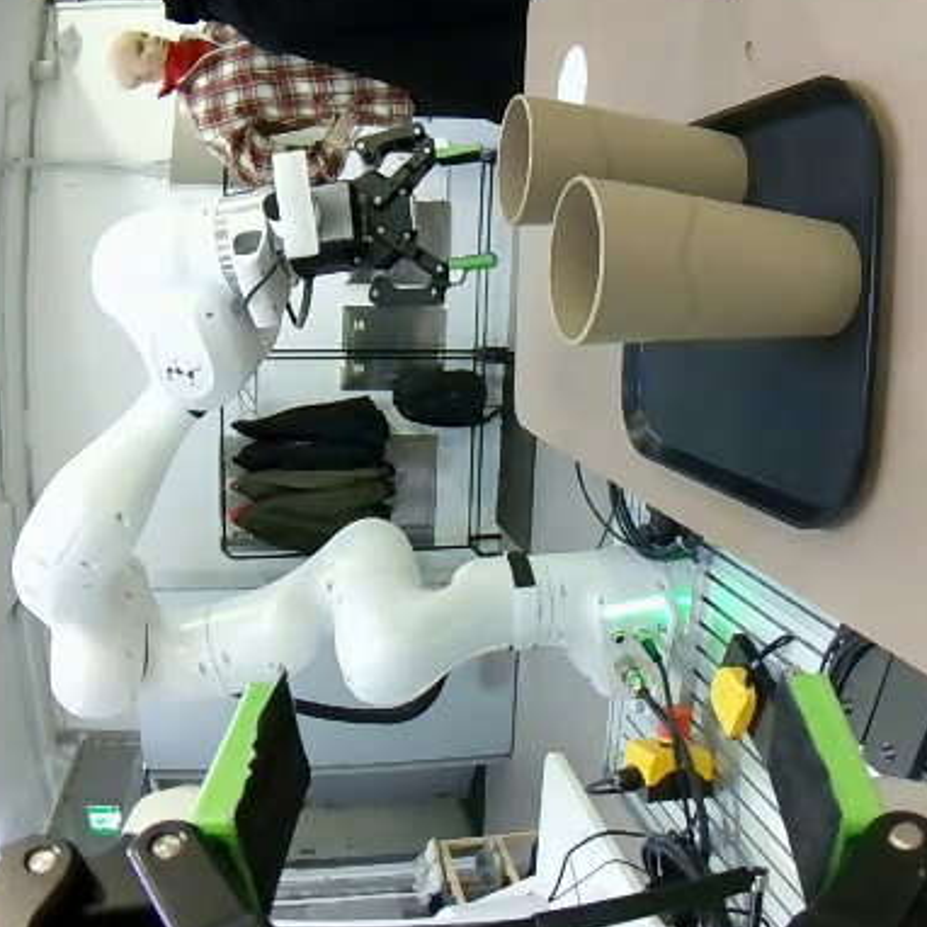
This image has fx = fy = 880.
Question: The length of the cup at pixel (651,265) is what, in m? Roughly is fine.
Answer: approx. 0.17 metres

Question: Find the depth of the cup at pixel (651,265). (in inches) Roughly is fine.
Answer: approx. 16 inches

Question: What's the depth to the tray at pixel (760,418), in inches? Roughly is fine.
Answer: approx. 22 inches

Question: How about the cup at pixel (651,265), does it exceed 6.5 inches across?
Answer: no

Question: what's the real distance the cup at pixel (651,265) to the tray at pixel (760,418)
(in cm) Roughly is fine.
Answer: approx. 20 centimetres

